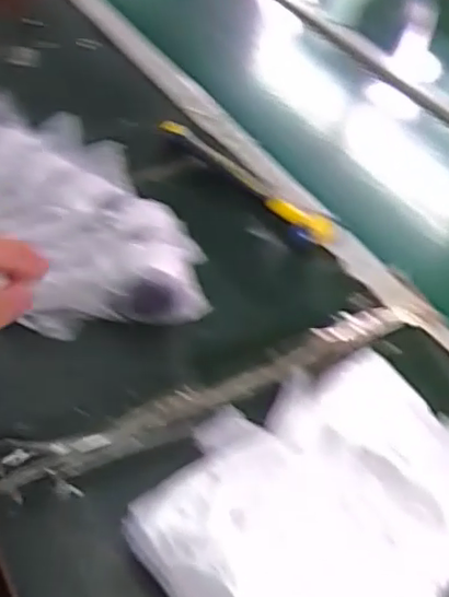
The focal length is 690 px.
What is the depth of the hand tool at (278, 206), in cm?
76.6
